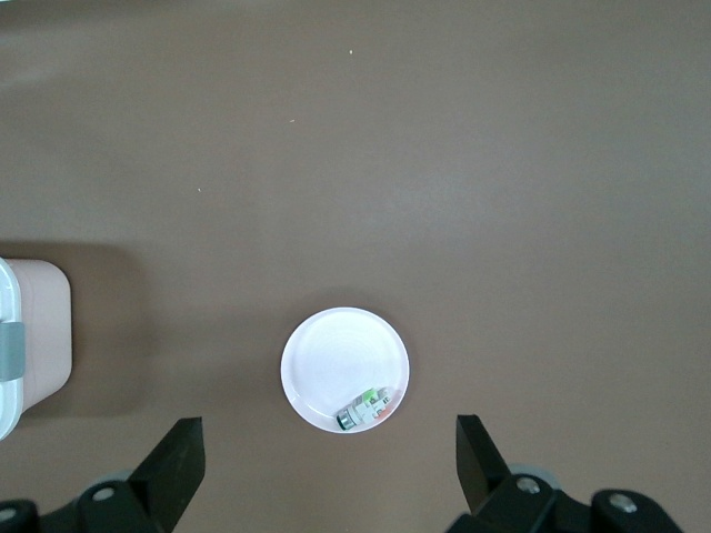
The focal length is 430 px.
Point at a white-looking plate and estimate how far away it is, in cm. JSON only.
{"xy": [344, 352], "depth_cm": 63.1}
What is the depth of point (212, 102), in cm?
61.5
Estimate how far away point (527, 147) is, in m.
0.618
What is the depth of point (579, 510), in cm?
10.2
